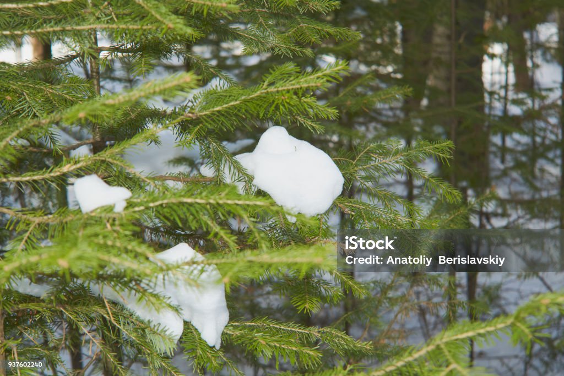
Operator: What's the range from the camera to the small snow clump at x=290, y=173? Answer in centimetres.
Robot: About 55.8 centimetres.
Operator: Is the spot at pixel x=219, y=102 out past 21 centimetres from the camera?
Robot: Yes.
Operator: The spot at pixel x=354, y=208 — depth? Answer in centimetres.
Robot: Looks like 63.1 centimetres.
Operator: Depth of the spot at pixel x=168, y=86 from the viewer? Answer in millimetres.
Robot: Close to 430 millimetres.
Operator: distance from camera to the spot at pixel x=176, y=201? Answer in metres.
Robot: It's about 0.468 metres away.
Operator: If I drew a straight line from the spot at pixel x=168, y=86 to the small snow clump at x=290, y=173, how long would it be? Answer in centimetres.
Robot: About 17.1 centimetres, straight-line.
